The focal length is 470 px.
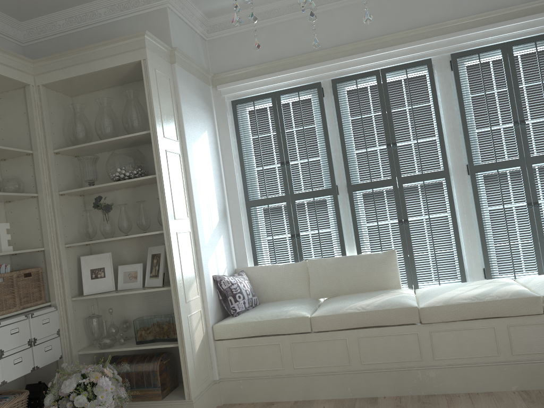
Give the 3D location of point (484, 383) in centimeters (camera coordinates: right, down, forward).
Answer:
(144, 122, 319)

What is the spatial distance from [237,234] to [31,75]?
7.06 ft

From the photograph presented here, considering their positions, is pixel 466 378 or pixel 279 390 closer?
pixel 466 378

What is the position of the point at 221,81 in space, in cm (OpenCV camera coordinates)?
(-48, -117, 450)

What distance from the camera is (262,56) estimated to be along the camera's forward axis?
4.41m

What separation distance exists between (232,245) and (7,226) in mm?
1862

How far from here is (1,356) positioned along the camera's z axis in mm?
2935

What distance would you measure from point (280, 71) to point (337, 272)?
1.89 meters

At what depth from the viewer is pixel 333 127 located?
14.0 feet

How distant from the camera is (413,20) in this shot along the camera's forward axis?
4.07m

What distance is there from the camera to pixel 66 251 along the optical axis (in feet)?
11.9

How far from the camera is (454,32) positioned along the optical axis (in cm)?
398

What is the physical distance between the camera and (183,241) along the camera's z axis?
350 cm

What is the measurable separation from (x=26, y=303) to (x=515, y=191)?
12.6 feet

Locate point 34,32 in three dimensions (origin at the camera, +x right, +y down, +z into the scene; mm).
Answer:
(-2043, -1476, 4058)

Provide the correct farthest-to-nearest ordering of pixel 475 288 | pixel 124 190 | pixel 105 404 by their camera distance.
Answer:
pixel 124 190, pixel 475 288, pixel 105 404

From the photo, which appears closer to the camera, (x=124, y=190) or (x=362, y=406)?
(x=362, y=406)

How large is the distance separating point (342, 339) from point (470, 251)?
1410mm

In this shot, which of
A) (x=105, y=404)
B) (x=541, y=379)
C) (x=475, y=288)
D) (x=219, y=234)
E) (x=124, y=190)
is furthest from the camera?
(x=219, y=234)

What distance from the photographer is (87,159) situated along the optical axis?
365 cm

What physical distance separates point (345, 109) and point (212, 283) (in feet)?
6.36

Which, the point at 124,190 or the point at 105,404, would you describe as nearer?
the point at 105,404

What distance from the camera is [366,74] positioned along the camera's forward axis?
4.15 metres
